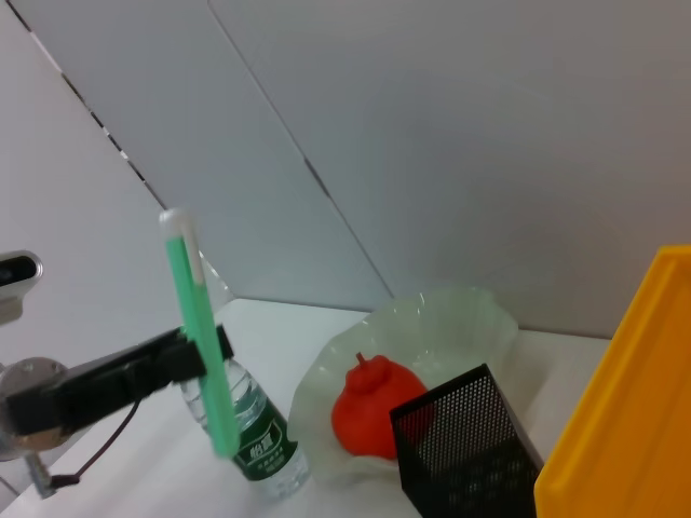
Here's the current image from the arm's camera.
### The bottle near 254,432 from point 626,455, distance? Reply in plain English.
Best guess: 31.3 cm.

### Point 533,434 from point 350,461, distance? Reply in plain English.
Best guess: 13.9 cm.

### Point 628,339 from point 35,292, distance? Reply in plain English.
Best guess: 77.0 cm.

### Point 563,453 from point 66,278, distance? Reply in plain English.
Best guess: 76.6 cm.

### Estimate the distance from the camera to point 533,434. Reply in plain English.
49.4 cm from the camera.

